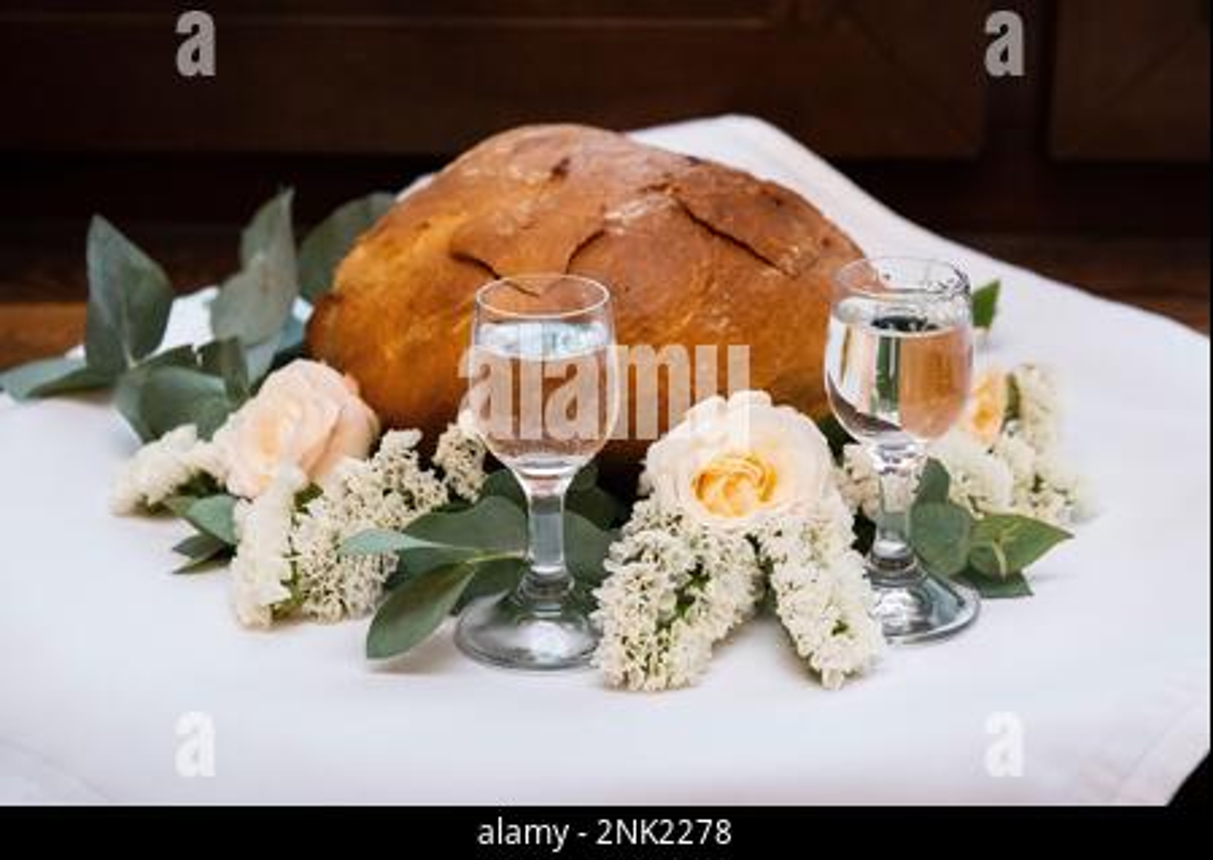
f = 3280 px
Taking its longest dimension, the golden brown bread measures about 28 cm.
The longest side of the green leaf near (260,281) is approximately 11 cm.
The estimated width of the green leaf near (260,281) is 4 cm.
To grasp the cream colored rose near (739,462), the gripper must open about 9 cm.
